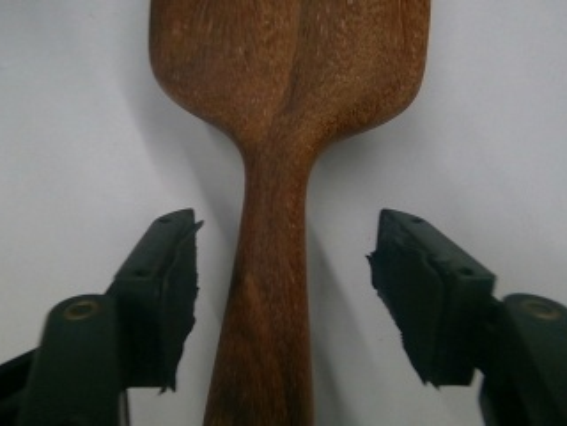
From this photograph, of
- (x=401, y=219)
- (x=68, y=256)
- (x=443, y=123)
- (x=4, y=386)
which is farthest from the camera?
(x=443, y=123)

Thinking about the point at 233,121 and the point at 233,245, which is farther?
the point at 233,245

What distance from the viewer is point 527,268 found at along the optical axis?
0.134 metres

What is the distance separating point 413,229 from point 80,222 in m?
0.106

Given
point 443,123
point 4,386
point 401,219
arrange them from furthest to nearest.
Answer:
point 443,123, point 401,219, point 4,386

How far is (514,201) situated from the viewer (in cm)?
13.9

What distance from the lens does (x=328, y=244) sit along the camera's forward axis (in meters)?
0.131

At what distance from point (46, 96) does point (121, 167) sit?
0.042 meters

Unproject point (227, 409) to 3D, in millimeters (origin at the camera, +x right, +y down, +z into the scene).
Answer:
(-14, 48, 94)

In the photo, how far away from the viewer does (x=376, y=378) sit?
0.122 meters

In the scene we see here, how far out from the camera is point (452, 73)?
151 mm

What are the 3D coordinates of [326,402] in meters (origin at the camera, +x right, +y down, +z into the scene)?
(0.013, 0.058, 0.119)

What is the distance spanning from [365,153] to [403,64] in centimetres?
3.7

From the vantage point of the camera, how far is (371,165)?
0.457 feet

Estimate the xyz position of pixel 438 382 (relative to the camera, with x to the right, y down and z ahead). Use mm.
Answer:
(29, 32, 75)

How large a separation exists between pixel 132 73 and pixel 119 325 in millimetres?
112

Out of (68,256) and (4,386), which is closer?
(4,386)

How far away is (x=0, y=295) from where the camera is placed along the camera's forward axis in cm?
12.0

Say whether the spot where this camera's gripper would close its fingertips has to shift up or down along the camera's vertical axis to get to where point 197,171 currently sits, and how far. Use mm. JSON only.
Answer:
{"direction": "up", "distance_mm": 21}

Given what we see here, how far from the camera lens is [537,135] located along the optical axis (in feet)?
0.480

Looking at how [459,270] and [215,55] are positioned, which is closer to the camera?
[459,270]

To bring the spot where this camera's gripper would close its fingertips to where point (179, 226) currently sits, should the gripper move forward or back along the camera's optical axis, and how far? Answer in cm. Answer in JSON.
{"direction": "back", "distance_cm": 2.6}

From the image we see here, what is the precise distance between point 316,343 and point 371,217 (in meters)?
0.046

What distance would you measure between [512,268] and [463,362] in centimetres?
7.4

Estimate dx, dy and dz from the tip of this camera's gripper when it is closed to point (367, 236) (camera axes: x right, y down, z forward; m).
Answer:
(0.028, 0.002, 0.020)

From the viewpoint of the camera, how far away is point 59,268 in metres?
0.123

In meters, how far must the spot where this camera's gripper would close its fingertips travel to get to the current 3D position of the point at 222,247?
0.027
